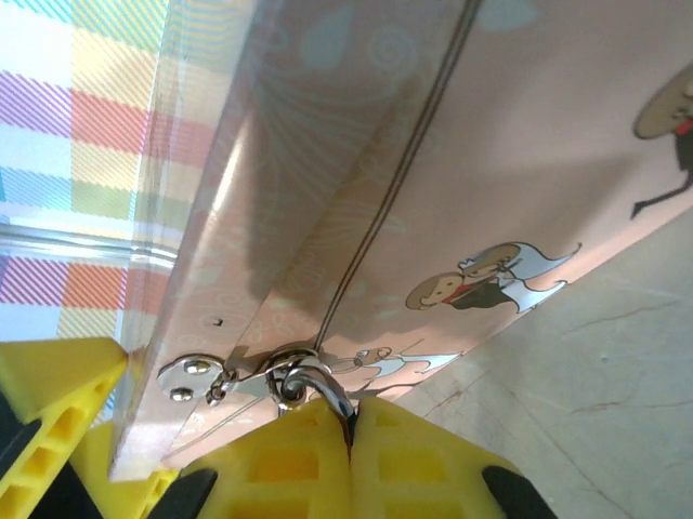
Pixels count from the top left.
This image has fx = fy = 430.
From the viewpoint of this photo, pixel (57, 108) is 0.543m away.
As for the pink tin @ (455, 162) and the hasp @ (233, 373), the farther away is the hasp.
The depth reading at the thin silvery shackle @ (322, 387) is 0.093m.
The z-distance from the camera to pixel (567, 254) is 0.089m.
